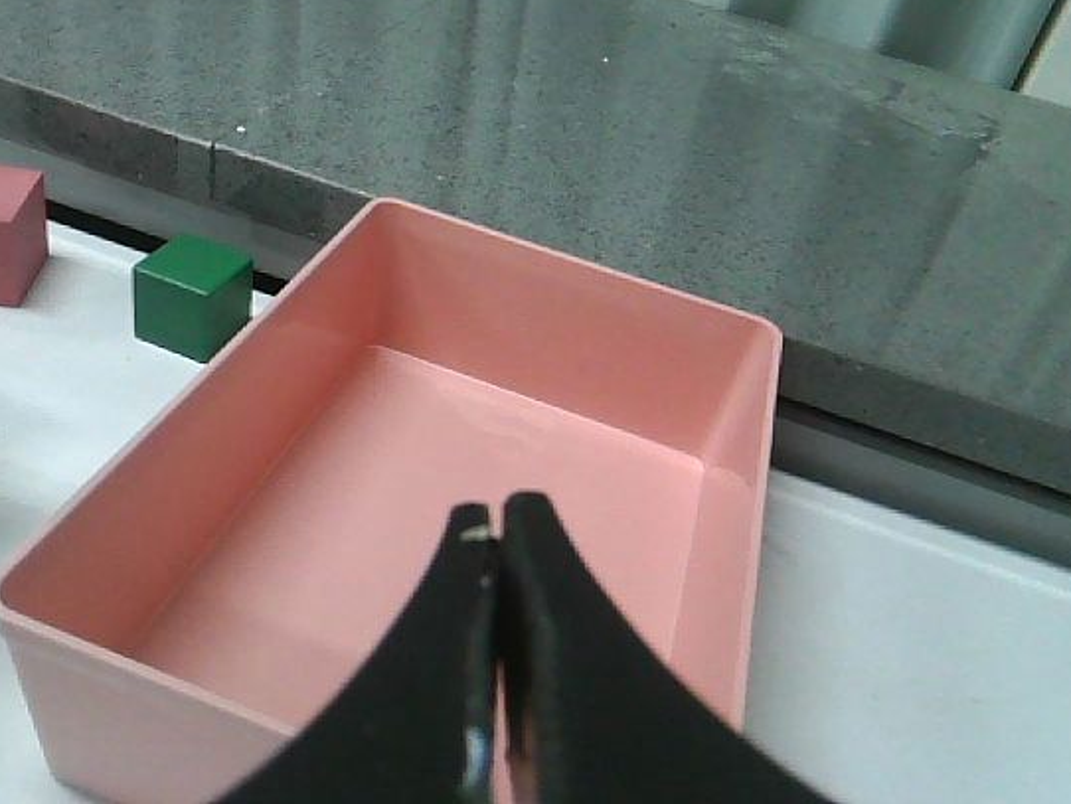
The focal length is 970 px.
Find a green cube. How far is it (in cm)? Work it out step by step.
Position in the image: (194, 285)
Opposite edges: (174, 351), (207, 239)
Span in the image = sqrt((207 - 174)^2 + (351 - 239)^2) = 117 px
Actual span ≈ 6.9 cm
Distance from the camera = focal length * actual span / span in the image = 970 * 6.9 / 117 = 57.2 cm
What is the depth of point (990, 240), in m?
0.71
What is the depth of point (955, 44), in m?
1.07
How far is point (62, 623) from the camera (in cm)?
34.7
